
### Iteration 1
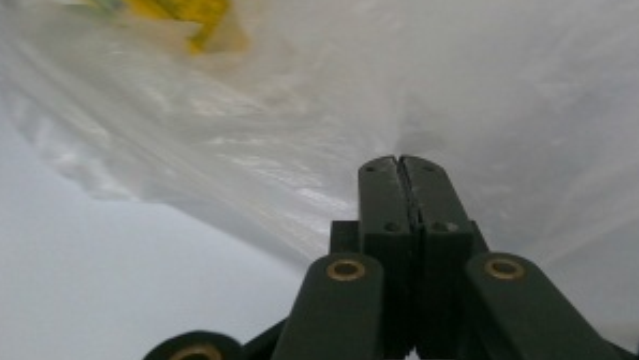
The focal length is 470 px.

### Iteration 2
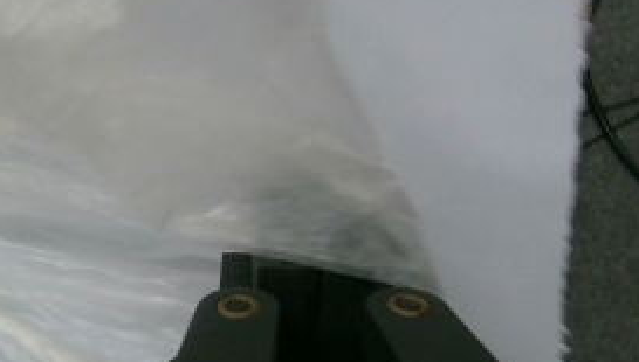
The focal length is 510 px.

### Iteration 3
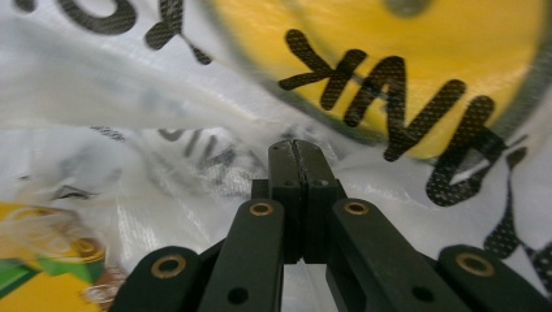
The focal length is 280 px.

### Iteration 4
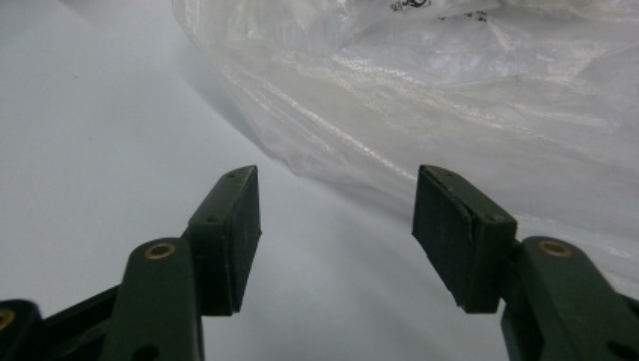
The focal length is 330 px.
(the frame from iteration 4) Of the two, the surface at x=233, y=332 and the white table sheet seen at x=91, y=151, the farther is the white table sheet seen at x=91, y=151.
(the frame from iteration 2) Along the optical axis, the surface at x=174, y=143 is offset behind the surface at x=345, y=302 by 2.7 inches.
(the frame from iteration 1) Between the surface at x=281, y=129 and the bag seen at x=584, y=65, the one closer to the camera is the bag seen at x=584, y=65.
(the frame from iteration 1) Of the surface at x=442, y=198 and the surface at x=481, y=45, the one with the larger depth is the surface at x=481, y=45.
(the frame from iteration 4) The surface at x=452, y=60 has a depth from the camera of 7.4 inches.
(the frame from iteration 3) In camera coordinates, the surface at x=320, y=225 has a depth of 3.1 inches.
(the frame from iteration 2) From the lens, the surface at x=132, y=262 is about 5.6 inches away.
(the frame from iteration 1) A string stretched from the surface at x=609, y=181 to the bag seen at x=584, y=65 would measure 1.4 inches.
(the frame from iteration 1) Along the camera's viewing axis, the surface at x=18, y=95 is 8.6 inches out.
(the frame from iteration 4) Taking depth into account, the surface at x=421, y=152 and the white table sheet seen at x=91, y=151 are 7.8 inches apart.
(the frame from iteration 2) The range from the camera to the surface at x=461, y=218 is 6.2 inches.
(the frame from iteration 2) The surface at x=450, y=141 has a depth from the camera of 6.3 inches.
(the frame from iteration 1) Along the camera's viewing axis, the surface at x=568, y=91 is 5.0 inches out.
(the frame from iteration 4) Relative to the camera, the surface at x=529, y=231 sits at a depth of 5.6 inches.
